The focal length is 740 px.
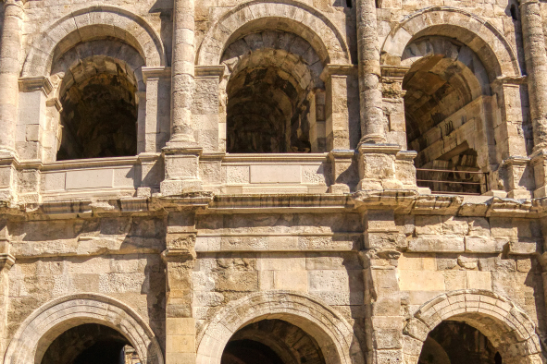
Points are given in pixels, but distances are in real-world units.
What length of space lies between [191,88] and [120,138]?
5.49 m

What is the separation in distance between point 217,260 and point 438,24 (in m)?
5.89

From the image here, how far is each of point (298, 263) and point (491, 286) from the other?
326cm

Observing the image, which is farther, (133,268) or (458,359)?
(458,359)

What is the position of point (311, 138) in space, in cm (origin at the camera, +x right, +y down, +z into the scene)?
(67, -78, 1331)

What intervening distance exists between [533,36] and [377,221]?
4.76 metres

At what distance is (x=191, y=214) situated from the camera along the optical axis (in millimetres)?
11692

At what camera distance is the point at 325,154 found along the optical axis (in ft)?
40.4

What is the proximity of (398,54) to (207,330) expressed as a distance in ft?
19.1

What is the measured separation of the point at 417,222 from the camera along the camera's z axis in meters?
12.3

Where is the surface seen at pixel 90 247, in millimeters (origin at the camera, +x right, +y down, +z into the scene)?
(-2999, 1068, 11919)

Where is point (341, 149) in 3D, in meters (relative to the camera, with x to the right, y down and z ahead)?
(1.11, -0.54, 12.32)

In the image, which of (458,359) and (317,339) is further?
(458,359)

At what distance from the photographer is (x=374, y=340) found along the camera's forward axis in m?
11.4

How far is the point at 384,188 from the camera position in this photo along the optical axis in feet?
39.1

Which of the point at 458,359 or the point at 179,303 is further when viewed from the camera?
the point at 458,359

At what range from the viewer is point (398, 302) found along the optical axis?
11.6 meters

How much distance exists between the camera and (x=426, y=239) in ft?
39.9

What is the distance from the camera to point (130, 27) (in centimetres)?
1313

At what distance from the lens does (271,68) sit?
1484cm

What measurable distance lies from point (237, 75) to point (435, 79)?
3984mm
